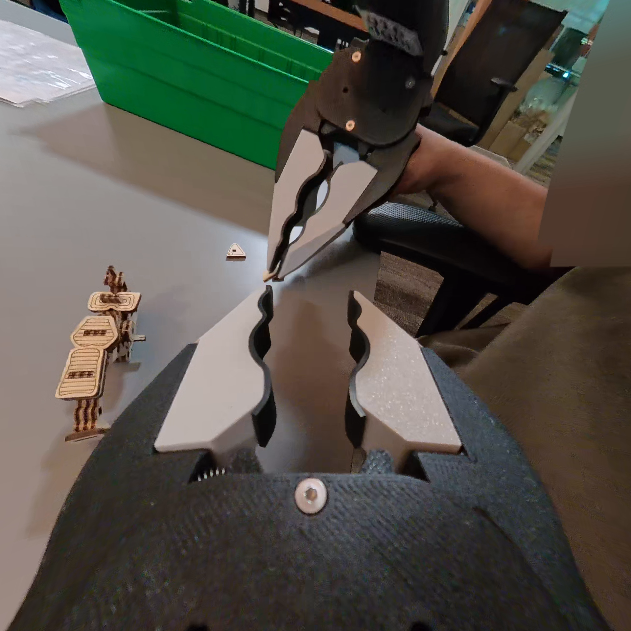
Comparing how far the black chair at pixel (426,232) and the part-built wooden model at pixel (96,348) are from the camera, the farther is the black chair.
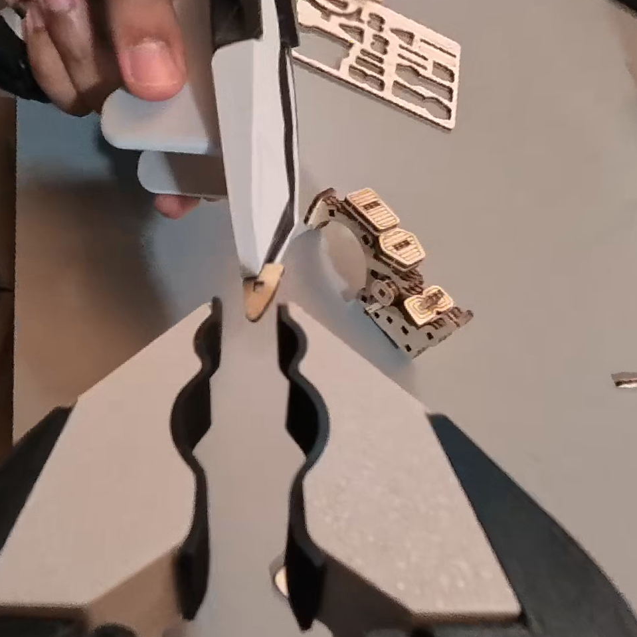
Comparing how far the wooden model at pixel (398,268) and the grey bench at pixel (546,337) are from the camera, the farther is the grey bench.
